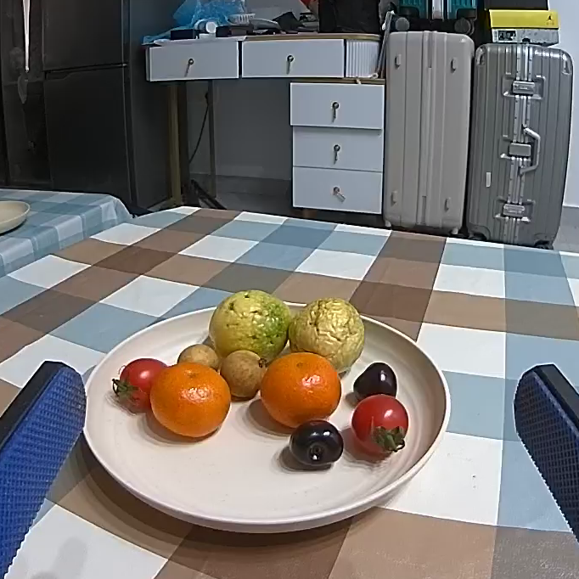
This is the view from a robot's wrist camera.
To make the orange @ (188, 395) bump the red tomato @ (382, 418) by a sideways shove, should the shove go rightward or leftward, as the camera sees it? Rightward.
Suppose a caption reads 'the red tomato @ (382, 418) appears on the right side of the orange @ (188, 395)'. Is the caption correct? Yes.
